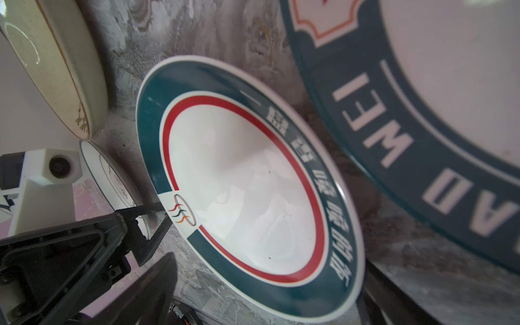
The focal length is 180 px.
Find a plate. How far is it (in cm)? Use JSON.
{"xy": [250, 186], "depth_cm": 11.9}
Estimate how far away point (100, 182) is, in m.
0.35
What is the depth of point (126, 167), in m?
0.27
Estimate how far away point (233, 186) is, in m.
0.13
